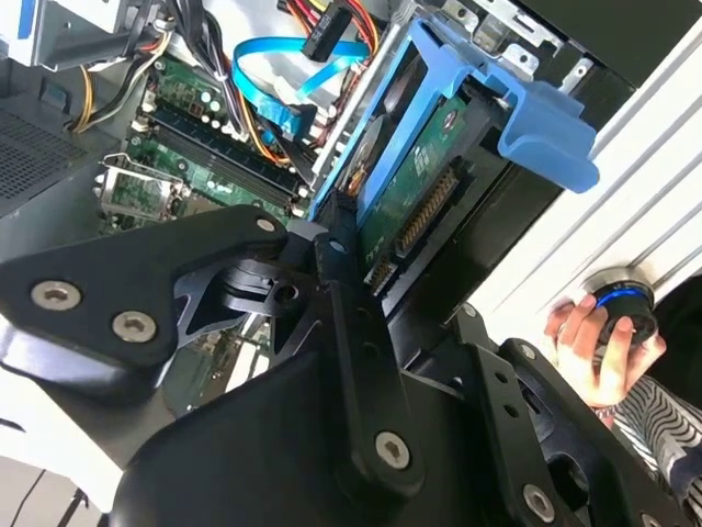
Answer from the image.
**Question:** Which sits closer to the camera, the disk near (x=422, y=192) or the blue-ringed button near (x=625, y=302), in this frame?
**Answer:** Should be the disk.

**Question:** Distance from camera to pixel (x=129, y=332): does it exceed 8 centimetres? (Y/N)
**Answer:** N

